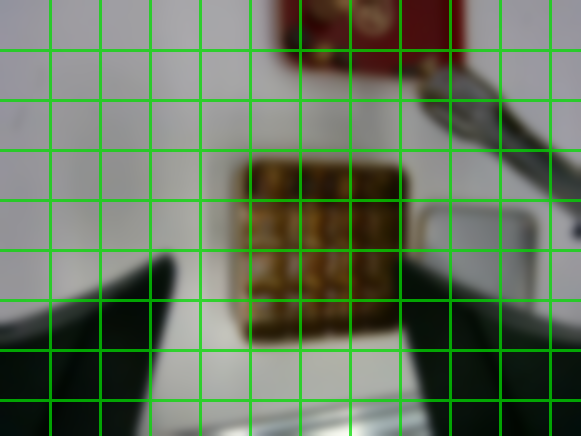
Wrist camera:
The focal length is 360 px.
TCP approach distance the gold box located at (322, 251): 6 inches
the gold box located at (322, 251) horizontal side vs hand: Right
